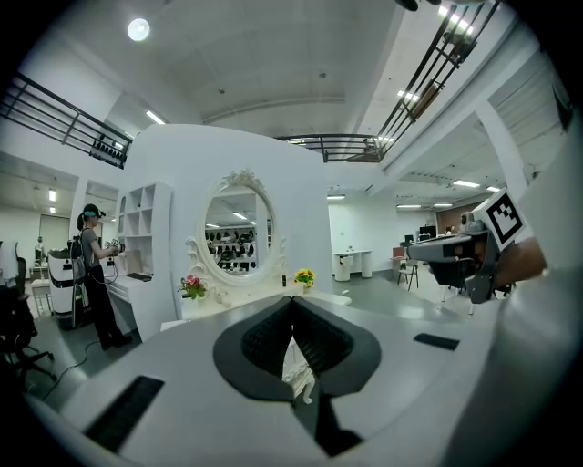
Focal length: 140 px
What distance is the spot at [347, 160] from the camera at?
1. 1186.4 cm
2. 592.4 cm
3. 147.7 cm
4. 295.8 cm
4. 295.8 cm
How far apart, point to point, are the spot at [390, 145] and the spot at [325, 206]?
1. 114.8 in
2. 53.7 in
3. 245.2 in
1. 114.8 in
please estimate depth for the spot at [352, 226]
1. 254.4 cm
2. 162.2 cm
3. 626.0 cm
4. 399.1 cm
4. 399.1 cm
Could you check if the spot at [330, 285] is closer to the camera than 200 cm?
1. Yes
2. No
1. Yes
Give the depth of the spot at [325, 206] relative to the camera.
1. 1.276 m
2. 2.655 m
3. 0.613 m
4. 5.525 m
1. 1.276 m
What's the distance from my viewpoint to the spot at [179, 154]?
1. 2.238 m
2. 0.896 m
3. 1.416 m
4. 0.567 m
3. 1.416 m
